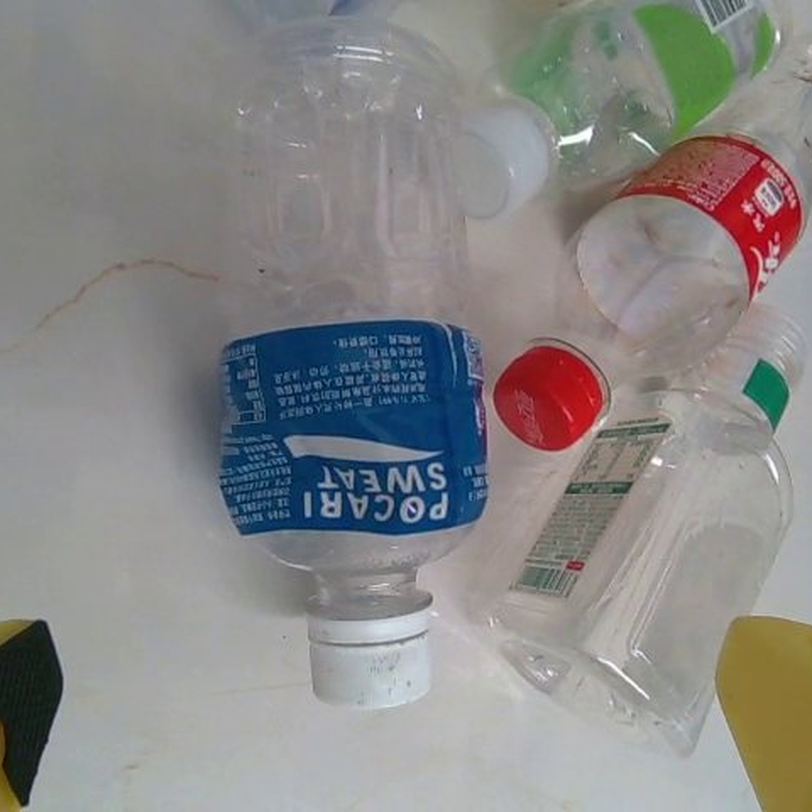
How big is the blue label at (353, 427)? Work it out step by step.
Physical size ≈ 6.1 cm
Edge pixels: (224, 427), (484, 427)
Size in pixels = 484 − 224 = 260 px
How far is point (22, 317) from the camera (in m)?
0.16
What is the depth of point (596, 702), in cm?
20.1
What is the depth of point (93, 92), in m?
0.18
